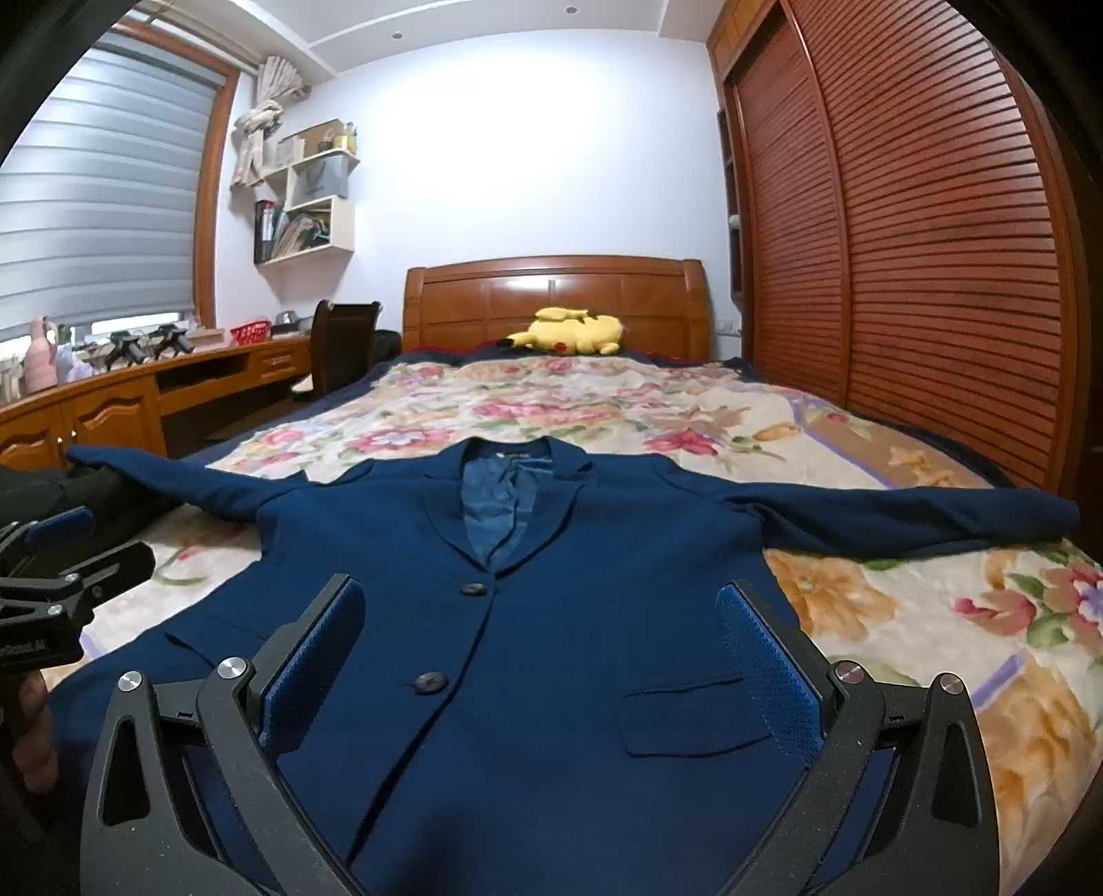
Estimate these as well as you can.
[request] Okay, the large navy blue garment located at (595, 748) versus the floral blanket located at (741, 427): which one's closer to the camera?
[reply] large navy blue garment
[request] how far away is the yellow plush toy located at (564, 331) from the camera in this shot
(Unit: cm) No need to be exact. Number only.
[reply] 167
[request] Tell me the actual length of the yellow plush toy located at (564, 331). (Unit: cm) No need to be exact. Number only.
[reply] 38
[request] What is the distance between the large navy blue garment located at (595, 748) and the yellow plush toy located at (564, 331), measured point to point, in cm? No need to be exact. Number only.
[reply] 164
